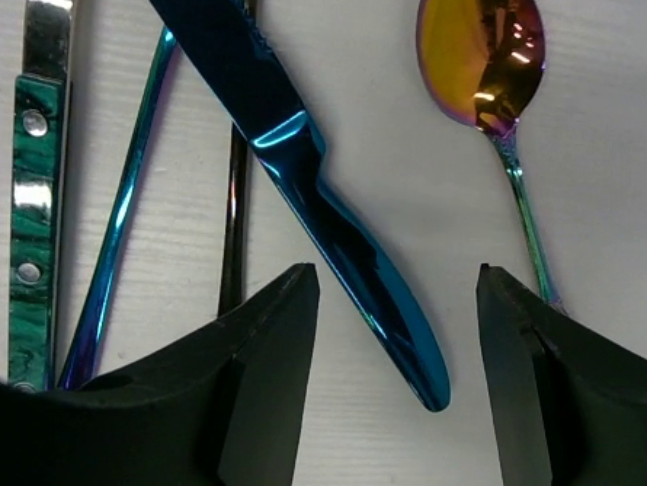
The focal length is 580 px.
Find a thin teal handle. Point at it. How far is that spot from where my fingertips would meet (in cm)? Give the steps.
Where the fingertips would meet: at (395, 277), depth ~ 14.9 cm
Thin teal handle: at (39, 134), depth ~ 15.2 cm
Forward = object depth - fingertip depth = 15.2 - 14.9 = 0.3 cm
Right of the fingertips ~ -9.5 cm
Down from the fingertips ~ -3.8 cm
Total distance = sqrt(forward**2 + right**2 + down**2) = sqrt(0.3**2 + (-9.5)**2 + (-3.8)**2) = 10.2 cm
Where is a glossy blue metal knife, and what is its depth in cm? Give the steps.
Pixel: (198, 6)
Opposite edges: (242, 133), (299, 95)
Size in pixels = sqrt((299 - 242)**2 + (133 - 95)**2) = 69 px
Real size ~ 1.9 cm
Distance from the camera = focal length * real size / size in pixels = 580 * 1.9 / 69 = 16.0 cm
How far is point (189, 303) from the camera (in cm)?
18.3
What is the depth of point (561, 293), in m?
0.191
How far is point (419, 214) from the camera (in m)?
0.178
